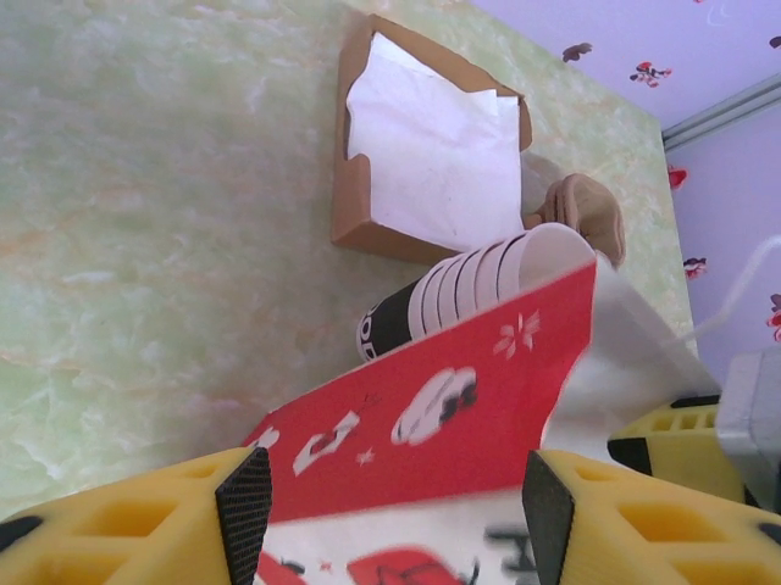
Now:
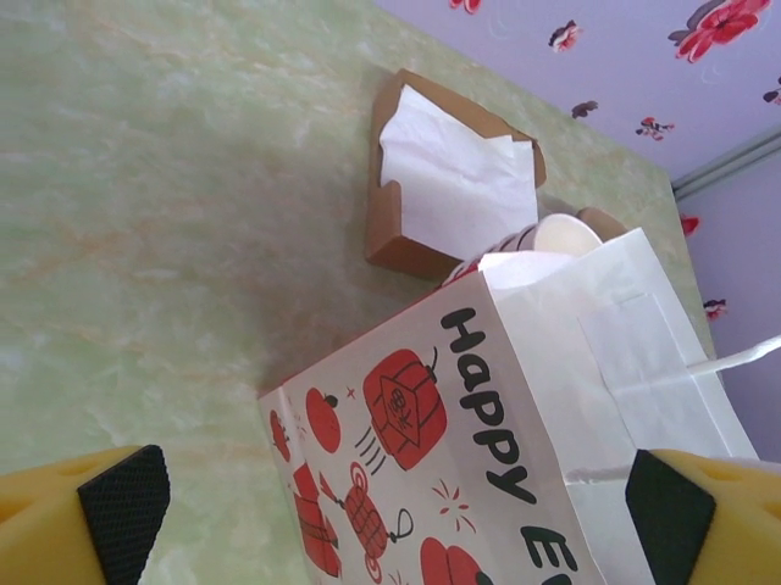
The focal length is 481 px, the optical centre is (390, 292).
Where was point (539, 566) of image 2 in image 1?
out of view
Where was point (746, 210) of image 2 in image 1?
[736, 165]
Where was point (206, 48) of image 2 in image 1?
out of view
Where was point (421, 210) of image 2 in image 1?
[393, 184]
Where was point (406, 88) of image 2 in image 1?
[378, 37]
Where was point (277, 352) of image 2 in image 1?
[234, 356]
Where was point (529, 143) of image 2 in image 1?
[514, 99]
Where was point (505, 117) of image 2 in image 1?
[490, 68]
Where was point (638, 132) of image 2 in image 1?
[633, 78]
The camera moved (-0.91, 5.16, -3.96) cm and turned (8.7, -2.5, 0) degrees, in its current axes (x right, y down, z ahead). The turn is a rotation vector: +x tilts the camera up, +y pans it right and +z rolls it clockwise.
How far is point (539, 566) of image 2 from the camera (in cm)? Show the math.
In image 1: out of view, so can't triangulate
Depth ≈ 15.2 cm
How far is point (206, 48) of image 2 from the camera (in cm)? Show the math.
In image 1: out of view, so can't triangulate
Depth ≈ 45.4 cm
